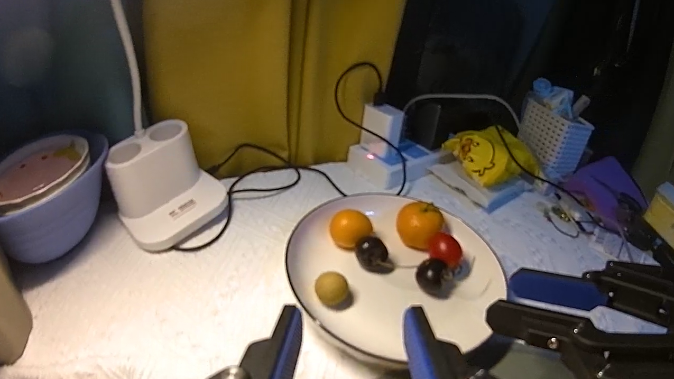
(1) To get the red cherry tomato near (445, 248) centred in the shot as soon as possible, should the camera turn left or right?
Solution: Right.
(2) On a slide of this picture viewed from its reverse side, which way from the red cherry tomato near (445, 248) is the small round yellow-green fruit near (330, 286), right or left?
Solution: Right.
